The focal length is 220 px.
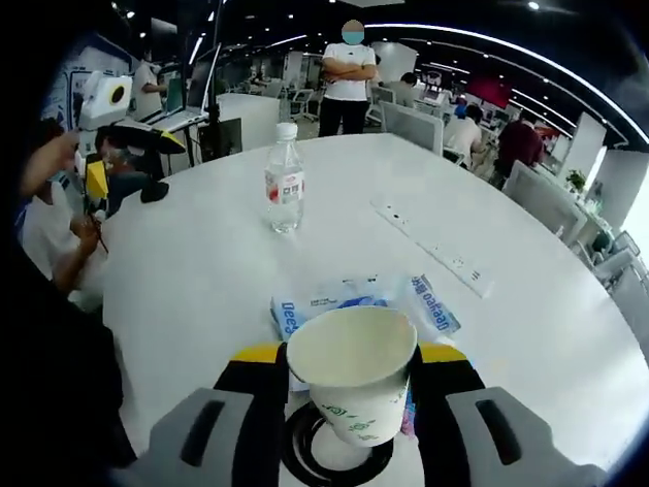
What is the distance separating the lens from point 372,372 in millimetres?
78

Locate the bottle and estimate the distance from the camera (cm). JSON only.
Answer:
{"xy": [284, 188], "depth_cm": 31.0}

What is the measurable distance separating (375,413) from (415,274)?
10.87 inches

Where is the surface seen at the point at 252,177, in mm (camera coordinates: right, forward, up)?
(-186, 520, 166)

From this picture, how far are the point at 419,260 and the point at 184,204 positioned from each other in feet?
1.680

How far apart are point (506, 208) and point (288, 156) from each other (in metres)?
0.727

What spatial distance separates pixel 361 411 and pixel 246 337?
19.7cm

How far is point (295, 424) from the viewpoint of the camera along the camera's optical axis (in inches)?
6.39

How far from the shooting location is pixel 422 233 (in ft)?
1.329

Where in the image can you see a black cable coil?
(337, 457)

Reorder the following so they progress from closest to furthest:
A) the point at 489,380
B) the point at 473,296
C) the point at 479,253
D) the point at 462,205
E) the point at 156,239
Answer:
the point at 489,380 < the point at 473,296 < the point at 156,239 < the point at 479,253 < the point at 462,205

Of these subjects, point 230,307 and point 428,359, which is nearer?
point 428,359

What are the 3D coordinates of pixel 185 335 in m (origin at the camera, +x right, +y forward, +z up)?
(-0.186, 0.226, -0.119)

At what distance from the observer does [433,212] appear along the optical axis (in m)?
0.472

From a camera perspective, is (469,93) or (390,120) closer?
(390,120)

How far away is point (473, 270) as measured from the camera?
340 mm

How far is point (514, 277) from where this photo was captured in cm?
33.1

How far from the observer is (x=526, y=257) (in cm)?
38.2

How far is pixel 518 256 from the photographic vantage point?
382 millimetres

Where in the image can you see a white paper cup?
(352, 369)

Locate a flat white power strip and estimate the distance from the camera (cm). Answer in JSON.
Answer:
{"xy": [433, 248], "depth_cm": 37.7}
